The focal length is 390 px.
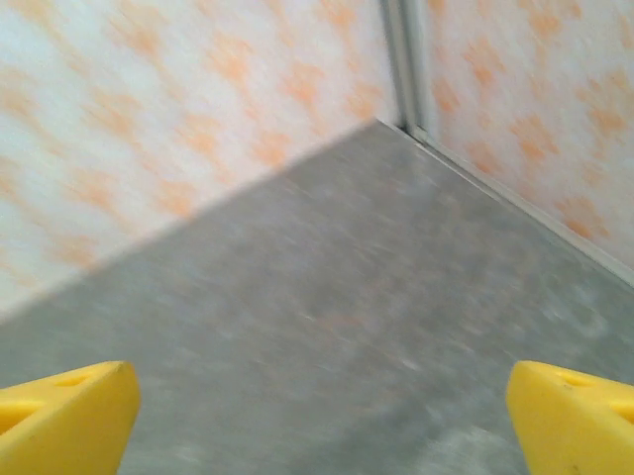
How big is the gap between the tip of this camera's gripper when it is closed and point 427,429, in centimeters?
21.1

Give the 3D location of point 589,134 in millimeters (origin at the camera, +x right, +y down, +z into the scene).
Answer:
(227, -85, 324)

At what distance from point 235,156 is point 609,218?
414mm

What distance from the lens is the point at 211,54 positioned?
42.5cm

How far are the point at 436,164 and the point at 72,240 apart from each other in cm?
45.7

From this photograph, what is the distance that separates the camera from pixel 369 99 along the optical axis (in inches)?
21.02

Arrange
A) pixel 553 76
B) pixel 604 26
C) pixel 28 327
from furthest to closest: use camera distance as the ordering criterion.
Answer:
1. pixel 28 327
2. pixel 553 76
3. pixel 604 26

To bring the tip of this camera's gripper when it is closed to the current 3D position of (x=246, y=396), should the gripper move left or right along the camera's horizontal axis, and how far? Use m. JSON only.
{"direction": "left", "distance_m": 0.063}

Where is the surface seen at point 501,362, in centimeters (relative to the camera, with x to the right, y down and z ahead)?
(13.2, 9.4, 28.0)

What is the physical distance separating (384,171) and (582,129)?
204 mm

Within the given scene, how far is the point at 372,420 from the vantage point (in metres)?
0.279

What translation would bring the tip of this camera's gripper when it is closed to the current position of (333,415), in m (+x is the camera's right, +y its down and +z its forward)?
(0.009, 0.101, 0.196)

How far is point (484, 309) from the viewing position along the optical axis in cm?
31.2

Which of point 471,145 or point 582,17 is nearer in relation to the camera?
point 582,17

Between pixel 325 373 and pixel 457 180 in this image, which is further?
pixel 457 180

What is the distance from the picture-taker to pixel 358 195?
45.3 cm

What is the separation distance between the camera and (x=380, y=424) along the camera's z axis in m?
0.275

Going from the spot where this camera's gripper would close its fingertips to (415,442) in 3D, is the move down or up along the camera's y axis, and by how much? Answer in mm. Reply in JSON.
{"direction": "down", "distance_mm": 107}

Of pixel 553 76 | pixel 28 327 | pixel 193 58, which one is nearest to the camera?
pixel 553 76

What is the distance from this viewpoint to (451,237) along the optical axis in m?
0.371

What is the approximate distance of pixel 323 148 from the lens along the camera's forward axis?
1.776 feet

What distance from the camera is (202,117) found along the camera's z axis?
0.461m

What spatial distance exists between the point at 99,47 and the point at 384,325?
15.17 inches

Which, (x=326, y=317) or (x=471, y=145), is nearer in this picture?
(x=326, y=317)

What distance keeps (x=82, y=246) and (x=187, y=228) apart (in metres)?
0.134

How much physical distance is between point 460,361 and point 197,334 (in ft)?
0.799

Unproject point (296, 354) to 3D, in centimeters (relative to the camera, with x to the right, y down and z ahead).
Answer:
(-2.1, 10.4, 33.3)
